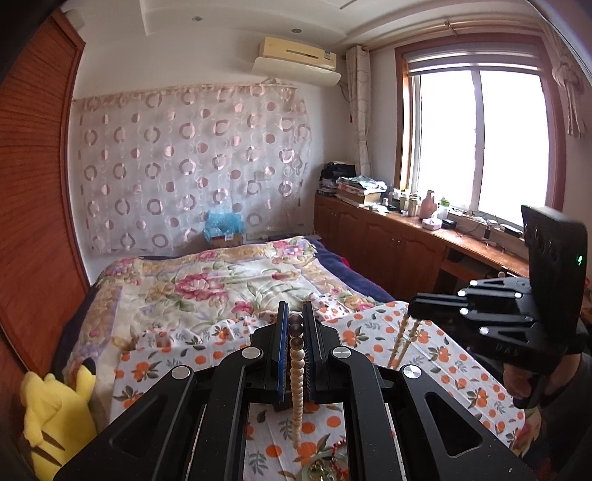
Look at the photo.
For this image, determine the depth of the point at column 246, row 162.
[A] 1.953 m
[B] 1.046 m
A
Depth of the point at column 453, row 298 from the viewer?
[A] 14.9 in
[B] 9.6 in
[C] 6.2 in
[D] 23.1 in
C
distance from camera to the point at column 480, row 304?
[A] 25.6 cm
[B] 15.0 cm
B
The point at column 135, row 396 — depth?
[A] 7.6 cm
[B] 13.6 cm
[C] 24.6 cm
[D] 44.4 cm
C
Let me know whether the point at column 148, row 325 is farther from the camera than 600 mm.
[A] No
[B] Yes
B
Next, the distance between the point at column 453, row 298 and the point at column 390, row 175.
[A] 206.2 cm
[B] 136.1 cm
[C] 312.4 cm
A
